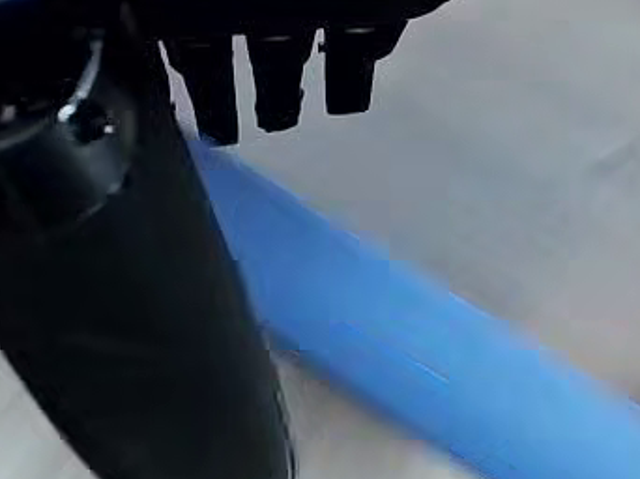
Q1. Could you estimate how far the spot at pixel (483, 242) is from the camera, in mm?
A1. 307 millimetres.

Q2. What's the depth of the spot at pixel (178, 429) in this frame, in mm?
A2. 75 millimetres.

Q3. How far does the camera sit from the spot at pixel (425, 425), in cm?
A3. 11.5 centimetres.

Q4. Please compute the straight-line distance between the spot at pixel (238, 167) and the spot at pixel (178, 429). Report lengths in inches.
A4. 2.2 inches.

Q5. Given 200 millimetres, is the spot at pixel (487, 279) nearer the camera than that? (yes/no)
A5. No.

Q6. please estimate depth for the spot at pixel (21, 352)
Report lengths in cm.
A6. 6.3 centimetres.

